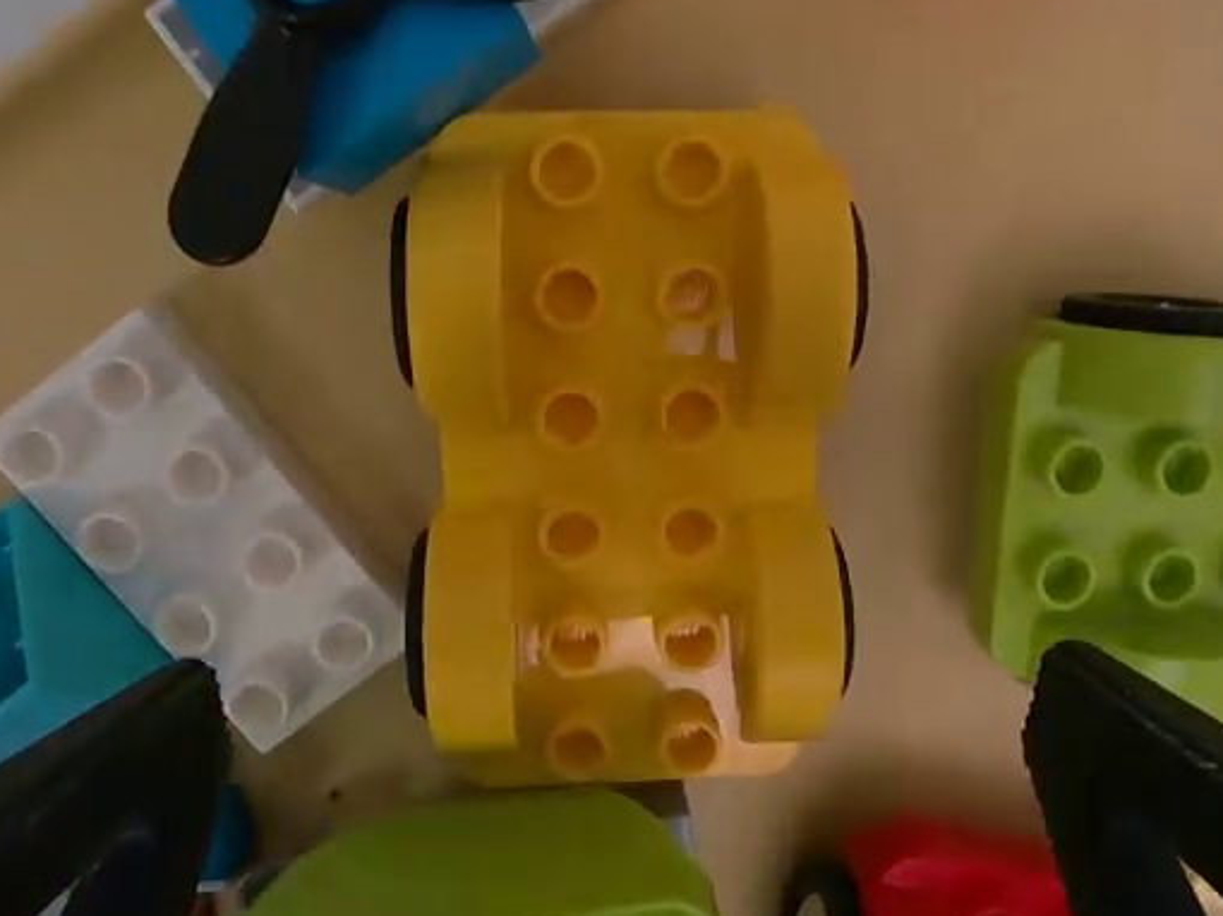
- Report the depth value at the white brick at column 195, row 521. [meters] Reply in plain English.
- The range from the camera to the white brick at column 195, row 521 is 0.139 meters.
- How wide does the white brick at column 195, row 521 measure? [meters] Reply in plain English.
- In reality, the white brick at column 195, row 521 is 0.032 meters wide.
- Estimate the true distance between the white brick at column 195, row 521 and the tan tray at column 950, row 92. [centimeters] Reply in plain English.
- The 3D distance between the white brick at column 195, row 521 and the tan tray at column 950, row 92 comes to 13.4 centimeters.
